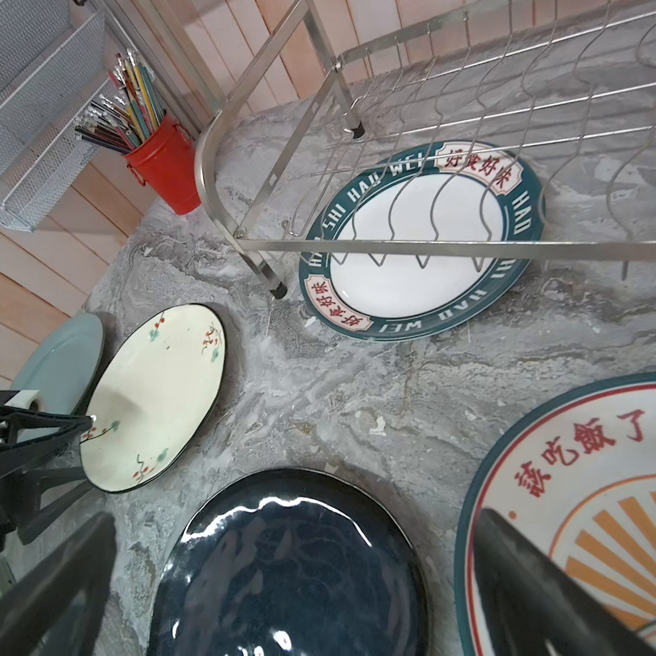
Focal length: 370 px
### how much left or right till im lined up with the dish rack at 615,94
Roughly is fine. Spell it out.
right twenty-seven centimetres

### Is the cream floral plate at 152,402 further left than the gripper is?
yes

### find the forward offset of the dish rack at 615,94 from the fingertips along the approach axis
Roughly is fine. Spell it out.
twenty-eight centimetres

